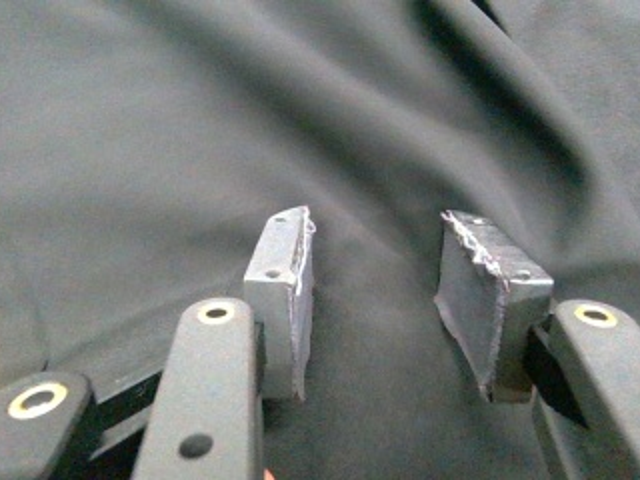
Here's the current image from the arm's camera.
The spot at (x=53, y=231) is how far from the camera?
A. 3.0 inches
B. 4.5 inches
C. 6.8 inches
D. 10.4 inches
B. 4.5 inches
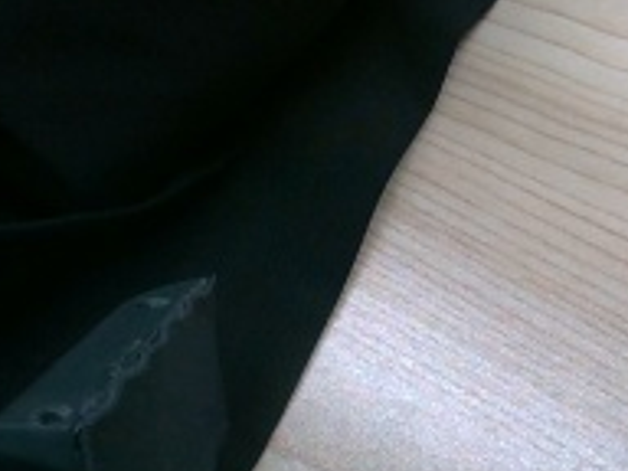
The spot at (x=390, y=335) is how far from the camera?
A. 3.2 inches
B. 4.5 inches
B. 4.5 inches
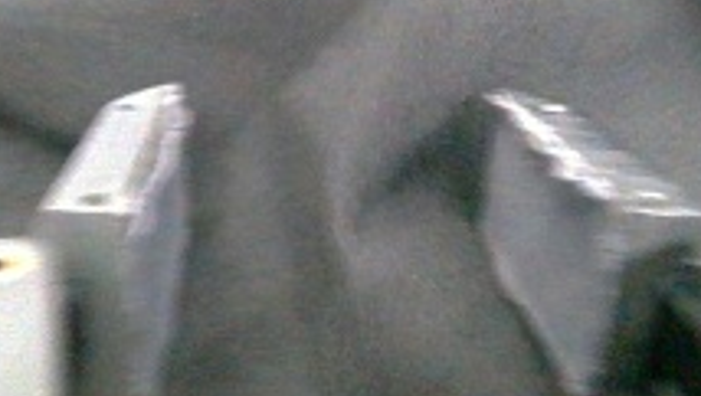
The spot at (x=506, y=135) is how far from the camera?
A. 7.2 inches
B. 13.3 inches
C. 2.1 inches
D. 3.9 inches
D. 3.9 inches
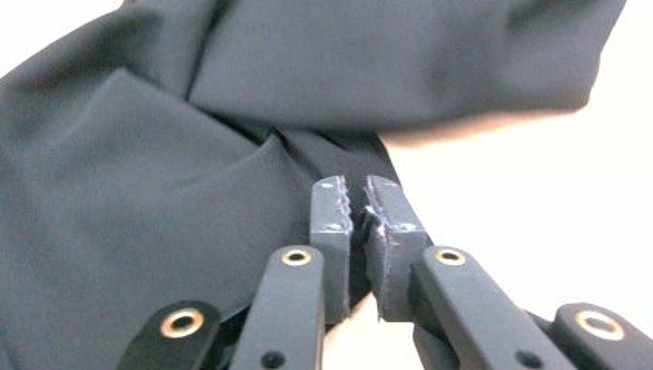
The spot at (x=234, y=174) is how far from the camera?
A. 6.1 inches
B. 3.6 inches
A. 6.1 inches
